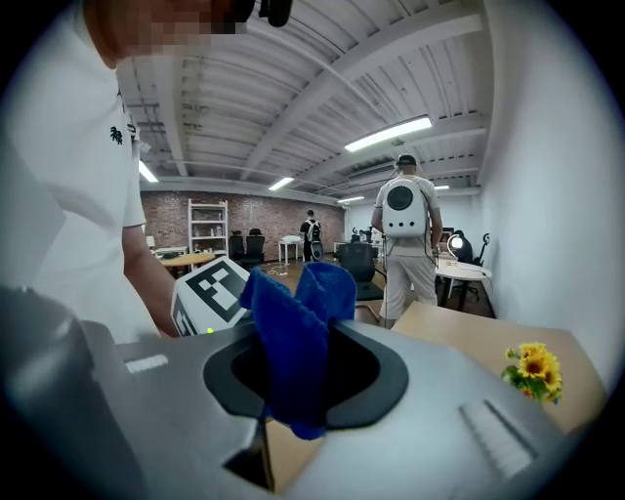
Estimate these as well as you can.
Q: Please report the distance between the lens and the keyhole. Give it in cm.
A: No keyhole in view.
